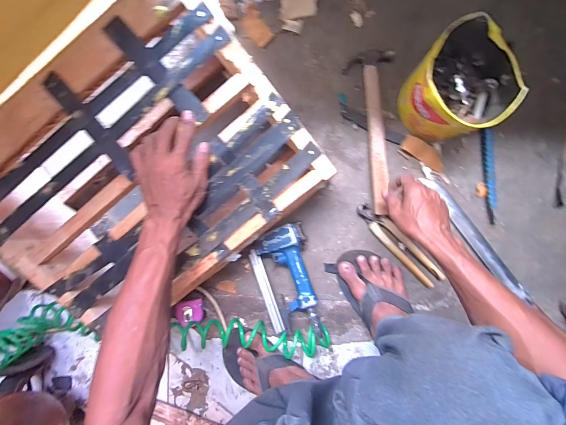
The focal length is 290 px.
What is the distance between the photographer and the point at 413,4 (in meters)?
0.580

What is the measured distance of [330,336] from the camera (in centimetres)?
62.3

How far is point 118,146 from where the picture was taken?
0.454m

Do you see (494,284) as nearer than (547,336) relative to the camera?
No

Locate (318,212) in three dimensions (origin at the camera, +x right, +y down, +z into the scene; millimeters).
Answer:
(75, 0, 628)

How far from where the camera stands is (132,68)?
431mm

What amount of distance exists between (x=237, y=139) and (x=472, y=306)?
0.410 metres

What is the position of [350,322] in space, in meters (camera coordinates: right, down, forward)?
(0.144, 0.234, 0.627)

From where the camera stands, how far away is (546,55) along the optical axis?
0.559m

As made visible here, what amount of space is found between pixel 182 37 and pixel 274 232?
36.4 centimetres

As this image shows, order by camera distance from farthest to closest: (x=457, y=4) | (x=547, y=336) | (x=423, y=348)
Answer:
(x=457, y=4) → (x=547, y=336) → (x=423, y=348)

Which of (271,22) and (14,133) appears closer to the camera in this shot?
(14,133)

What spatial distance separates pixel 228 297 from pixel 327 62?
541mm

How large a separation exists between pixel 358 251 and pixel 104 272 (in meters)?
0.472

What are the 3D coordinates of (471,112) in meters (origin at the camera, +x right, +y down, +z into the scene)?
(0.343, -0.181, 0.536)

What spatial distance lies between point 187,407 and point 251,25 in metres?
0.818

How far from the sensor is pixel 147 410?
1.099ft

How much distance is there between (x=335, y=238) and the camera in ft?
2.068

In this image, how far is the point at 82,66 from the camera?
0.428 metres

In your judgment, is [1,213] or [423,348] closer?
[423,348]

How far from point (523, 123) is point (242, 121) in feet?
1.786

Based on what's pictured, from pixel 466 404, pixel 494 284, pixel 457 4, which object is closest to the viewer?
pixel 466 404

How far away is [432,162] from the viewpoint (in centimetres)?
59.7
